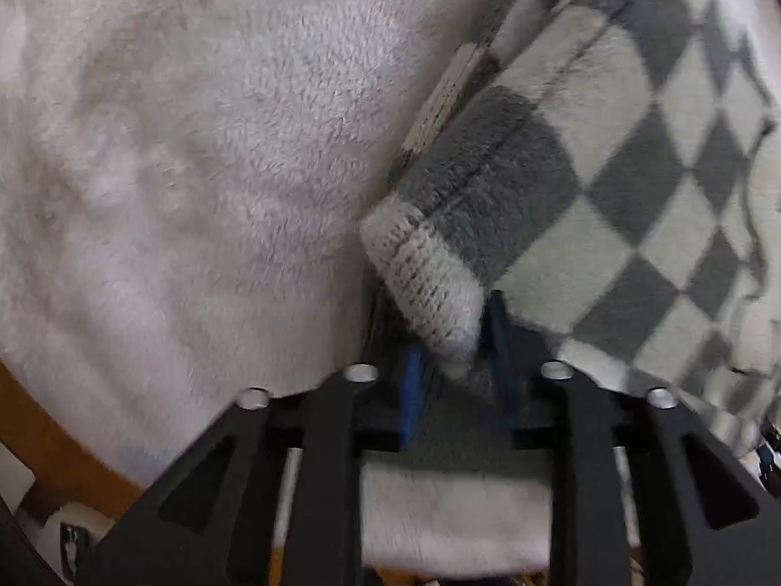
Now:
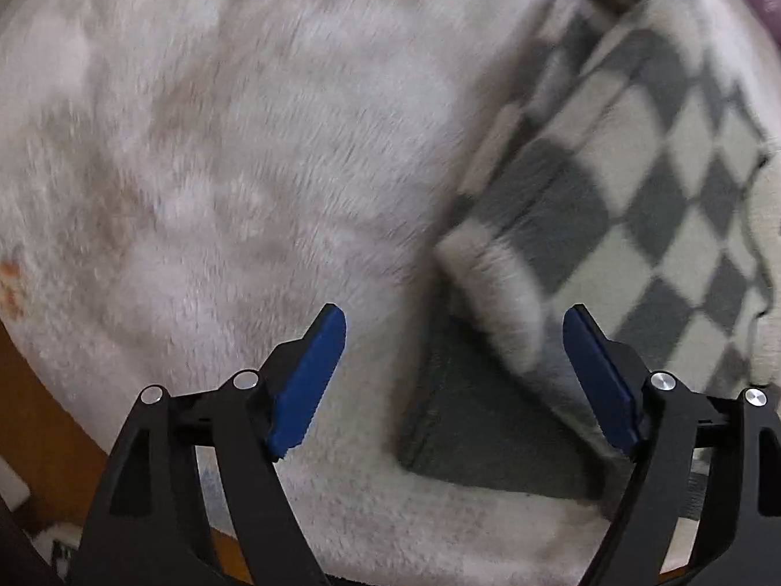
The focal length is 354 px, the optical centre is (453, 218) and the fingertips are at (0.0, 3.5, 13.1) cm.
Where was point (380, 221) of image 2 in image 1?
[308, 186]
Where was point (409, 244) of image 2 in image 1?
[341, 211]
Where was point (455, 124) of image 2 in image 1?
[402, 67]
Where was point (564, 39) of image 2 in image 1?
out of view
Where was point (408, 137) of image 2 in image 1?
[344, 85]
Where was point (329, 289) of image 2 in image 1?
[255, 264]
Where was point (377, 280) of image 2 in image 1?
[305, 252]
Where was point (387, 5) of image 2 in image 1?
out of view
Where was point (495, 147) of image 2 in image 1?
[451, 91]
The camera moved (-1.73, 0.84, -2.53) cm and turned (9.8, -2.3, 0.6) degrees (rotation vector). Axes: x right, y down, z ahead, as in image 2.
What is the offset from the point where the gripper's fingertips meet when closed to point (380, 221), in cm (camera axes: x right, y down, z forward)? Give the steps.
Match in image 1: (308, 186)
Lens distortion: too large to triangulate
Depth by eye ≈ 15.1 cm
Right of the camera = (x − centre x) × depth / focal length = (380 − 453) × 15.1 / 354 = -3.1 cm
Down from the camera = (y − centre y) × depth / focal length = (221 − 218) × 15.1 / 354 = 0.1 cm
Offset = (right, down, depth) − fingertips = (-3.1, 0.1, 15.1) − (0.0, 3.5, 13.1) = (-3.1, -3.4, 2.0) cm
Between the fingers? no
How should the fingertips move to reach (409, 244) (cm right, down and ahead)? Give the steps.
Match in image 1: (341, 211)
Lens distortion: small
Without the rotation = (341, 211) rotated by (-9.8, 2.3, -0.6) degrees = (356, 273)
Disparity in x = 356 − 409 = -53 px
Pixels from centre = 356 − 453 = -97 px
Depth = (focal length × move right − pixels from centre × move ahead) / disparity = (354 × (-1.73) − (-97) × (-2.53)) / (-53) = (-612.42 − 245.41) / (-53) = -857.83 / (-53) = 16.2 cm
Right of the camera = (x − centre x) × depth / focal length = (409 − 453) × 16.2 / 354 = -2.0 cm
Down from the camera = (y − centre y) × depth / focal length = (244 − 218) × 16.2 / 354 = 1.2 cm
Offset = (right, down, depth) − fingertips = (-2.0, 1.2, 16.2) − (0.0, 3.5, 13.1) = (-2.0, -2.3, 3.1) cm
Between the fingers? no
